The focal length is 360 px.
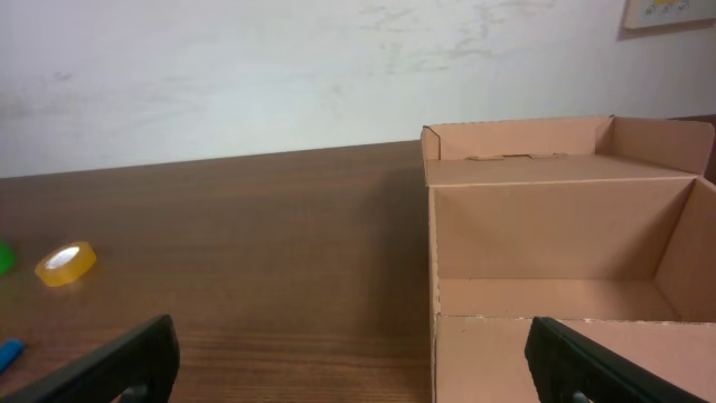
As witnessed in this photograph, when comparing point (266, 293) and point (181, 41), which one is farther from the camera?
point (181, 41)

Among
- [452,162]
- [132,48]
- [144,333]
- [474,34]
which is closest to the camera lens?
[144,333]

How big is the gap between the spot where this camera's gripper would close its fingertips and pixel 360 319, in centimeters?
22.7

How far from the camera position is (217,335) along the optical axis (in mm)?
318

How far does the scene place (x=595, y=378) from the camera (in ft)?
0.23

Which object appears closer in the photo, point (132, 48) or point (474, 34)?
point (474, 34)

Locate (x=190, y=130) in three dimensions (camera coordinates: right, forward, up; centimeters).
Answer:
(-29.0, 63.9, 12.3)

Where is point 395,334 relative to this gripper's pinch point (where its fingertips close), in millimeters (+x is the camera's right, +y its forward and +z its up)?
(33, 199, -74)

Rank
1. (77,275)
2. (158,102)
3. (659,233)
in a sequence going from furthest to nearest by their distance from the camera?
1. (158,102)
2. (77,275)
3. (659,233)

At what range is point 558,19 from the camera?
1.677 ft

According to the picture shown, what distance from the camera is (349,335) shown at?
0.30 metres

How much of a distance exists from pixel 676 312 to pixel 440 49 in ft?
1.40

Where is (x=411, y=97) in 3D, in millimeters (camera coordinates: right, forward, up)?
(91, 583, 164)

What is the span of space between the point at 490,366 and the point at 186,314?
28.2 cm

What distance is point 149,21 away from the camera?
1.801ft

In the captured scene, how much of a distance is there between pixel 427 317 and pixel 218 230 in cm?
28.8

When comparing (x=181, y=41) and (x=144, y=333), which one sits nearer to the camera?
(x=144, y=333)

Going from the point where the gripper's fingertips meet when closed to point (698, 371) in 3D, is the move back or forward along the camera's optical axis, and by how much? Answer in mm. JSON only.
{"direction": "forward", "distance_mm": 65}

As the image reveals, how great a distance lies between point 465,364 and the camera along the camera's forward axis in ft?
0.59

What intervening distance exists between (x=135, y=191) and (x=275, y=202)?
264 millimetres

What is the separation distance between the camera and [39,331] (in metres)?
0.35

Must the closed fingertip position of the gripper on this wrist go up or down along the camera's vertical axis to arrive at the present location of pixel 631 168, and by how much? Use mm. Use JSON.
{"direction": "up", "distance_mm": 61}

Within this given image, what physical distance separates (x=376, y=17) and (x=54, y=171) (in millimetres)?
679

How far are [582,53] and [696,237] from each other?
1.240ft

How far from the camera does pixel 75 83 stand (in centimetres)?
60.7

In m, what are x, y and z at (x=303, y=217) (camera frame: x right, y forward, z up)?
(-0.064, 0.456, -0.022)

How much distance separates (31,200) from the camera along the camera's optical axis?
613 millimetres
